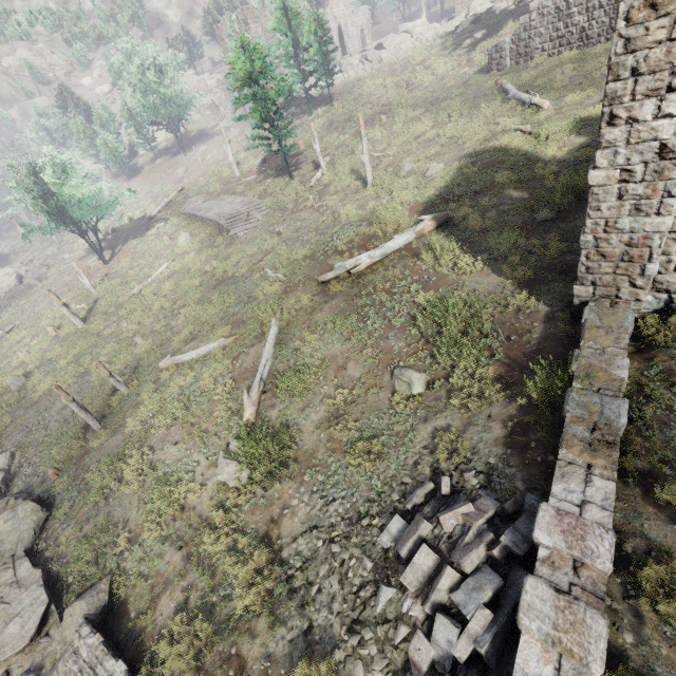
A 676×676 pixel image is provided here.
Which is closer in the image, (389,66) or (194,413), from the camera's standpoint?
(194,413)

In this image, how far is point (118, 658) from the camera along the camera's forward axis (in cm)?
676

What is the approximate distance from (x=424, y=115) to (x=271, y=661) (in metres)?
29.1

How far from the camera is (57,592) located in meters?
8.85

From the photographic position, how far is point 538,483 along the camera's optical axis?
19.7ft

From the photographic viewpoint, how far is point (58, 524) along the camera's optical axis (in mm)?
10500

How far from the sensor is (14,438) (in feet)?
52.0

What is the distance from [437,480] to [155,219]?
1608 inches

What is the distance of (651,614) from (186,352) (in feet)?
49.1

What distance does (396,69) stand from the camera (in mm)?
34812

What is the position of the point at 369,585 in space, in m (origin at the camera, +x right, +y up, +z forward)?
(0.55, -4.37, 5.96)

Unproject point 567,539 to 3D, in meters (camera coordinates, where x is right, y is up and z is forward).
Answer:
(3.19, -2.79, 4.69)

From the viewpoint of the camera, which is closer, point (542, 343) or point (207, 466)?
point (542, 343)

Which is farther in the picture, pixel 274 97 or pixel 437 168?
pixel 274 97

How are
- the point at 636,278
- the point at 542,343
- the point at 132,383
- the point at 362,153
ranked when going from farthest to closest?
the point at 362,153, the point at 132,383, the point at 542,343, the point at 636,278

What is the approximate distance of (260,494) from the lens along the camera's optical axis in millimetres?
8672

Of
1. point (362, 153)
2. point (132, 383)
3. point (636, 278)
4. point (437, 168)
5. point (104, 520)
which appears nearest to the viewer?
point (636, 278)

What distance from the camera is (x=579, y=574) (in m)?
4.41

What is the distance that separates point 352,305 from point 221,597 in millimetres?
8943

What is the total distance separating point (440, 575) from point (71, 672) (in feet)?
25.5

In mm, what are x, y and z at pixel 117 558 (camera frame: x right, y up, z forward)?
(-5823, -5823, 8938)

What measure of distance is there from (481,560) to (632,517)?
2344mm

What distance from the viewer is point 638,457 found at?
5.64 meters
